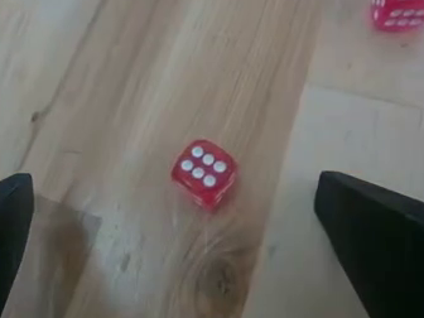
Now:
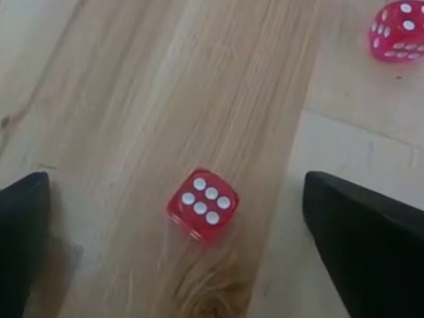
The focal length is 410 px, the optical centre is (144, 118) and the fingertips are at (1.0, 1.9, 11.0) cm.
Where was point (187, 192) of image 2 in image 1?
[186, 160]
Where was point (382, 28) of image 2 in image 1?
out of view
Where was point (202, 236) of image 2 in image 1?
[203, 200]
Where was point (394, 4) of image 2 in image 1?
out of view
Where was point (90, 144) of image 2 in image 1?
[107, 129]
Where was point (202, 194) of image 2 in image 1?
[200, 161]
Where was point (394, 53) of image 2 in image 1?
[394, 22]
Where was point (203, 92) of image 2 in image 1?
[208, 76]
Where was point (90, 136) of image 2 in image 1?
[107, 123]
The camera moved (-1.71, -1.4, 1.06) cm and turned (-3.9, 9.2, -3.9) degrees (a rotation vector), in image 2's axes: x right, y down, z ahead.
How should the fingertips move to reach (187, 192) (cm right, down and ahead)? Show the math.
Match in image 1: (186, 160)
Lens distortion: small
Corrected for the turn = (186, 160) rotated by (3.9, -9.2, 3.9) degrees = (118, 132)
Parallax in x = 118 - 187 = -69 px
Pixels from centre = 118 - 144 = -26 px
Depth = (focal length × move right - pixels from centre × move ahead) / parallax = (410 × (-1.71) - (-26) × 1.06) / (-69) = (-701.1 - (-27.56)) / (-69) = -673.54 / (-69) = 9.8 cm
Right of the camera = (x - centre x) × depth / focal length = (187 - 144) × 9.8 / 410 = 1.0 cm
Down from the camera = (y - centre y) × depth / focal length = (192 - 118) × 9.8 / 410 = 1.8 cm
Offset = (right, down, depth) - fingertips = (1.0, 1.8, 9.8) - (1.0, 1.9, 11.0) = (0.0, -0.1, -1.2) cm
Between the fingers? yes
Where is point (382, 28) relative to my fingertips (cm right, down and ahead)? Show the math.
Match in image 1: out of view, so can't triangulate
Depth ≈ 12.0 cm
Right of the camera = (x - centre x) × depth / focal length = (382 - 144) × 12.0 / 410 = 7.0 cm
Down from the camera = (y - centre y) × depth / focal length = (28 - 118) × 12.0 / 410 = -2.6 cm
Offset = (right, down, depth) - fingertips = (7.0, -2.6, 12.0) - (1.0, 1.9, 11.0) = (6.0, -4.5, 1.0) cm
Between the fingers? no
